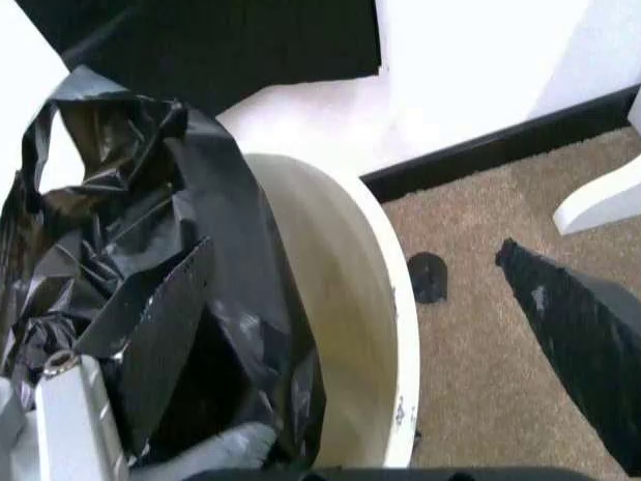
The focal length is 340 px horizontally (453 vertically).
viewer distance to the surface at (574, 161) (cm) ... 49.5
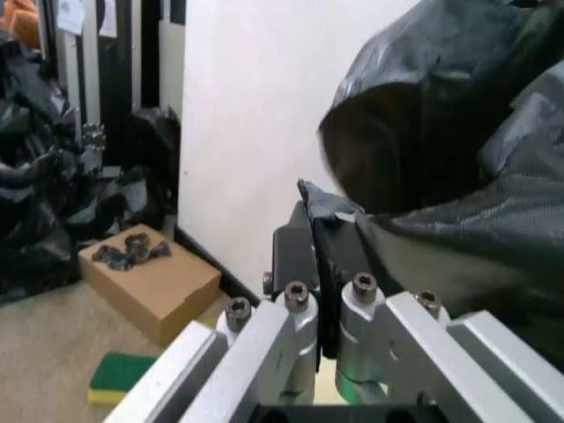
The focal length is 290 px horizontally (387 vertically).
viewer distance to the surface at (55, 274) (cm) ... 66.3
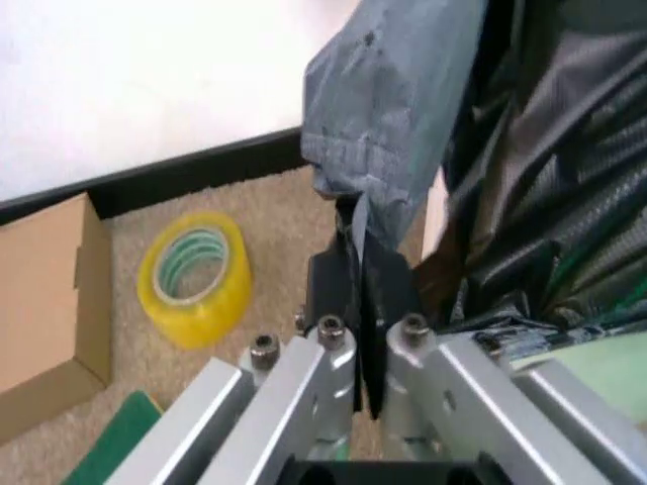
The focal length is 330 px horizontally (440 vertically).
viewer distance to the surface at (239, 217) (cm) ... 44.8
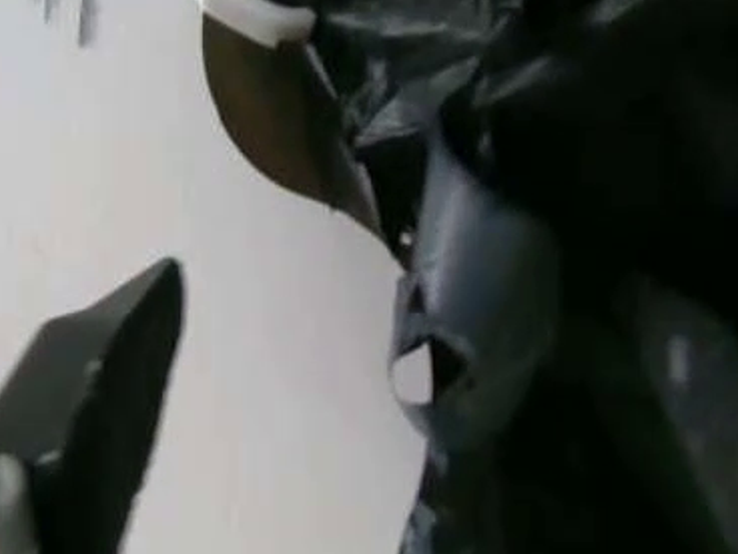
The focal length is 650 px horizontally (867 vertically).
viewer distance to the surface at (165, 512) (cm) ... 32.3
